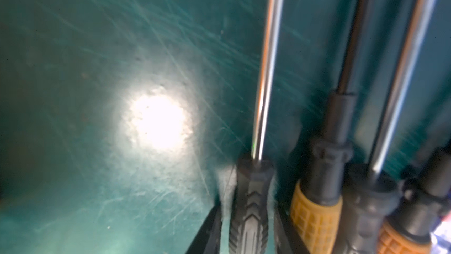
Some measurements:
My fingers reach the black-handled screwdriver seen at (x=249, y=202) once I move 0.1 inches to the right, 1.1 inches up and 0.4 inches back.
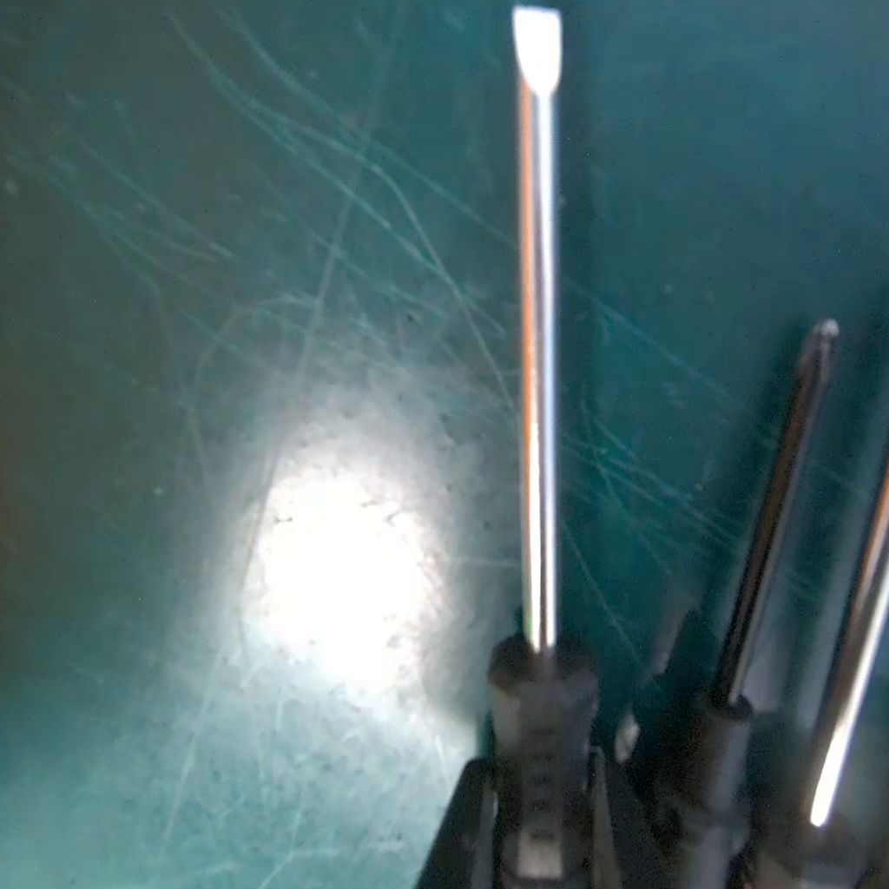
My fingers reach the flat-blade screwdriver seen at (x=535, y=340) once I move 0.1 inches to the right, 2.8 inches up and 0.4 inches forward.
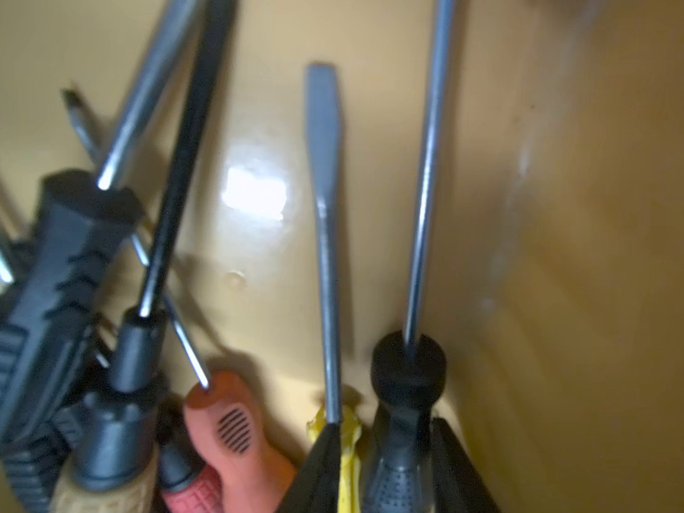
My fingers reach the black-handled screwdriver seen at (x=405, y=366) once I move 0.3 inches to the right, 1.0 inches up and 0.3 inches forward.
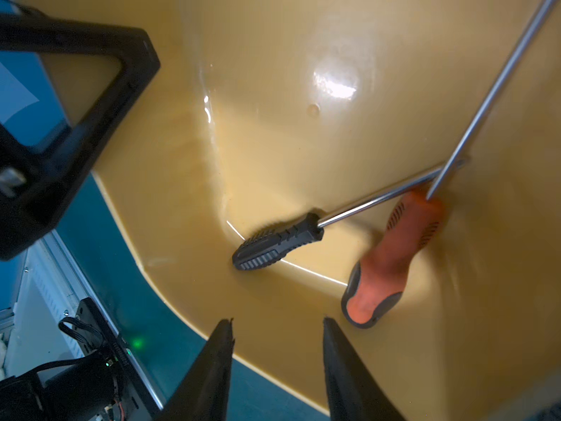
My fingers reach the black handle seen at (x=277, y=240) once I move 0.1 inches to the right, 0.2 inches up and 2.4 inches forward.
